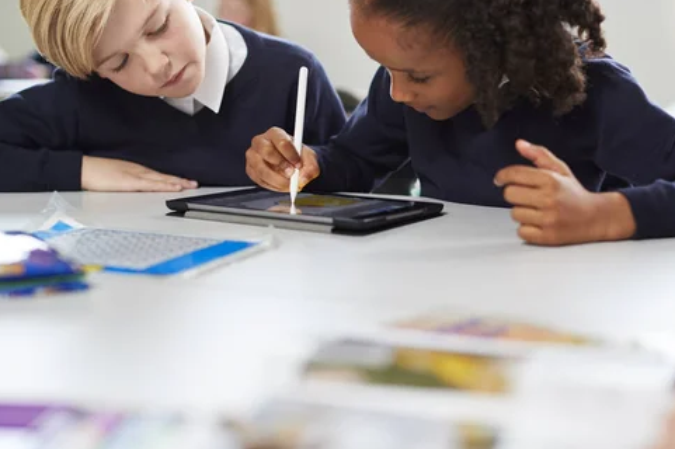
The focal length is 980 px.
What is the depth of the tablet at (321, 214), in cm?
120.7
